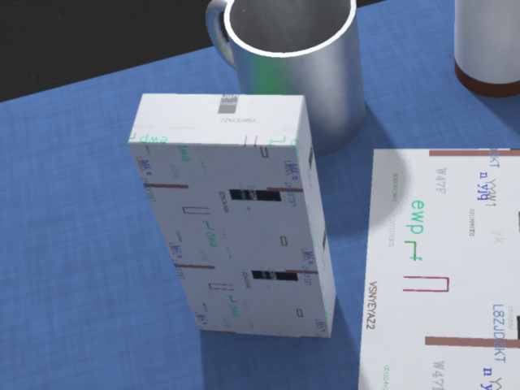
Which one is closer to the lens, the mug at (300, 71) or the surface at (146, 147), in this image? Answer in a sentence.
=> From the camera's viewpoint, the closer of the mug at (300, 71) and the surface at (146, 147) is the surface at (146, 147).
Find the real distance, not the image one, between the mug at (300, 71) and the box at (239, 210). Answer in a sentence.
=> The distance separating the mug at (300, 71) and the box at (239, 210) is roughly 154 millimeters.
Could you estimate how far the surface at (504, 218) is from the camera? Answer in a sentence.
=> From the lens, the surface at (504, 218) is about 657 millimeters away.
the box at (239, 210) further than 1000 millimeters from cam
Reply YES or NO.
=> NO
